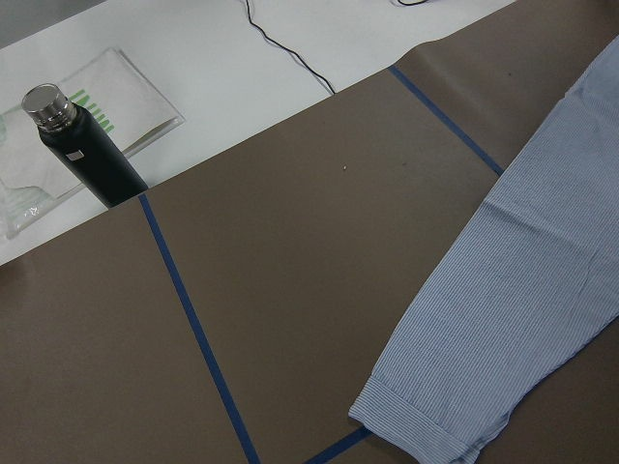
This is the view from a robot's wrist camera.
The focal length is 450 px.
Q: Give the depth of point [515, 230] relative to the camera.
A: 50.4 centimetres
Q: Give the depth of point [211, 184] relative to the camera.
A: 59.9 centimetres
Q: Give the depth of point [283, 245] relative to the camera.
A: 53.8 centimetres
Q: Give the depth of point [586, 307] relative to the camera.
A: 45.2 centimetres
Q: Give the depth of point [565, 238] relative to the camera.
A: 49.1 centimetres
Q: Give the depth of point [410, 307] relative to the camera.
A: 47.9 centimetres
